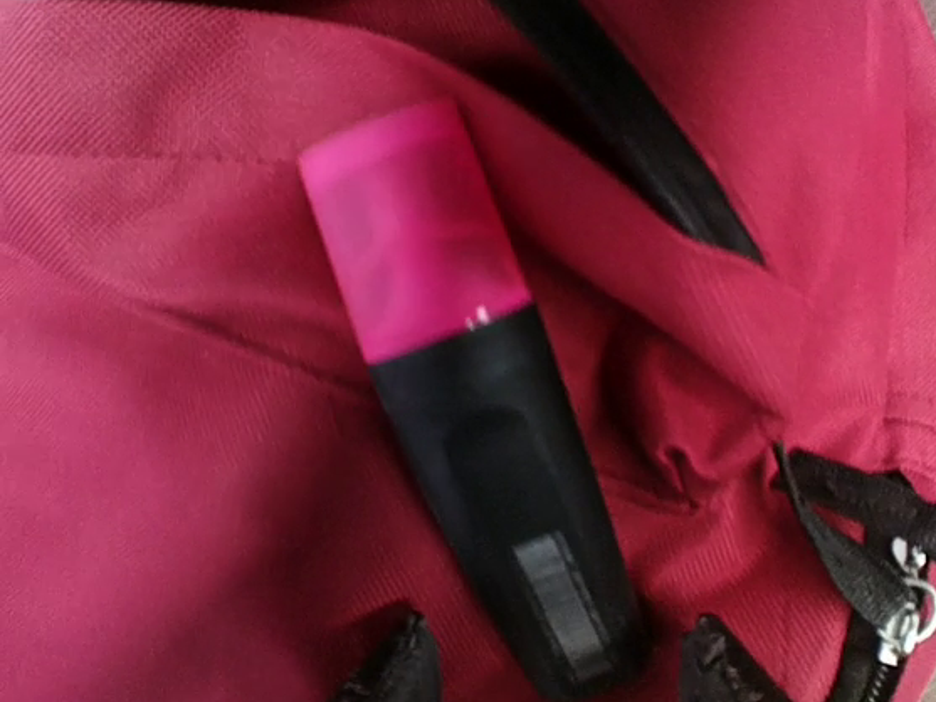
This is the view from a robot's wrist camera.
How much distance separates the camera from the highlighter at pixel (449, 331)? 7.6 centimeters
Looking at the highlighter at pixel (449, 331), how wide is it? 2.6 centimeters
